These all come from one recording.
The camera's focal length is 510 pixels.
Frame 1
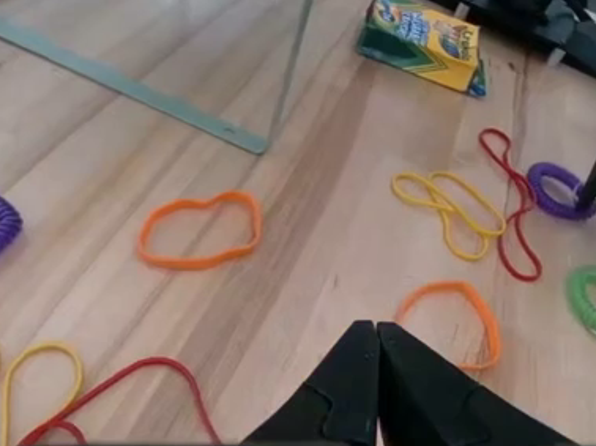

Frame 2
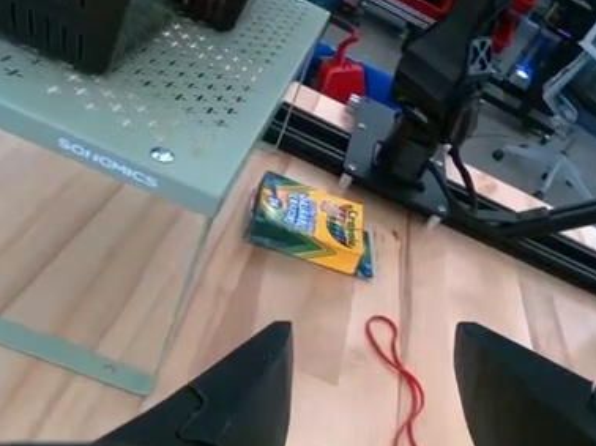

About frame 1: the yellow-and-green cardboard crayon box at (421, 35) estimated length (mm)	101
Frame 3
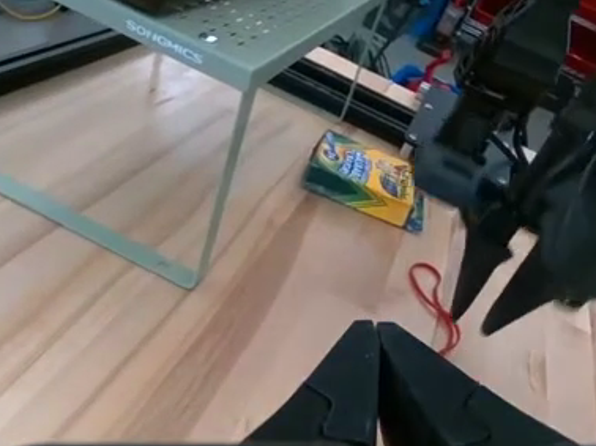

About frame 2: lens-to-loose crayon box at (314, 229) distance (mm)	436
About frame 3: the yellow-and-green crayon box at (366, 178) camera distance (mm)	462
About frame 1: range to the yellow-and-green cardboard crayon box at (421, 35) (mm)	427
